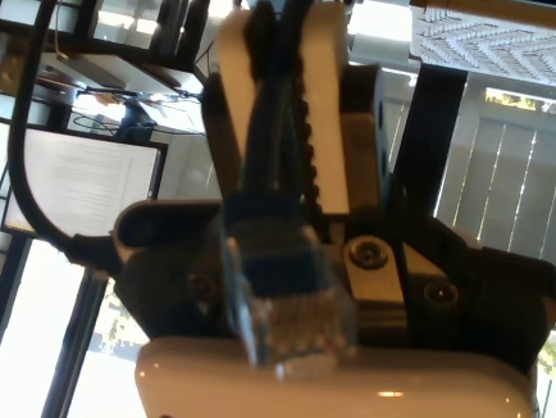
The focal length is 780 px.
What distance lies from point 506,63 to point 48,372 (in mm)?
1638

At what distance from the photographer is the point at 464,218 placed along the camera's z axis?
291.8 centimetres

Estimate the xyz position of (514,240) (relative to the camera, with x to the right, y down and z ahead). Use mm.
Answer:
(871, 116, 2882)

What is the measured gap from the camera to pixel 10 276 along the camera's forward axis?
2415mm

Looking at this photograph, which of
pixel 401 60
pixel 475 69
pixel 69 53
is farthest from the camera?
pixel 401 60

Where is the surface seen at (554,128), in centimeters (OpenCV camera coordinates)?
(101.7, -29.4, 290.0)

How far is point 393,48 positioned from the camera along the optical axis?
283.3 cm

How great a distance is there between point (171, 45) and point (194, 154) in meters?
0.469

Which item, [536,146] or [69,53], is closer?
[69,53]

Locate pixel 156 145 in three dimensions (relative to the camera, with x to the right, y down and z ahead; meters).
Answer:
(-0.315, -0.165, 2.031)

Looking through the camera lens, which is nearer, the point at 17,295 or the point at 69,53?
the point at 69,53

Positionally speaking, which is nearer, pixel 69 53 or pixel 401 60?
pixel 69 53

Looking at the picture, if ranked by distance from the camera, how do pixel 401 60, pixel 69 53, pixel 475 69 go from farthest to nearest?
pixel 401 60 > pixel 475 69 > pixel 69 53

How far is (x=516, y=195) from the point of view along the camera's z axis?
114.05 inches

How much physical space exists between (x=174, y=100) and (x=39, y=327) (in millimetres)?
975

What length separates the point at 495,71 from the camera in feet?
7.103

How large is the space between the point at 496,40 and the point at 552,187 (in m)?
1.094

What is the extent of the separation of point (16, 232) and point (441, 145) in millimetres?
1325

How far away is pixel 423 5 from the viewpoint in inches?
73.59

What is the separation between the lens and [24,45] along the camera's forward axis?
1795mm

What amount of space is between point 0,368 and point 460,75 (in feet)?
5.671

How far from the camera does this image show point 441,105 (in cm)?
249.8

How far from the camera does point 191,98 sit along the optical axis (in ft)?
6.092
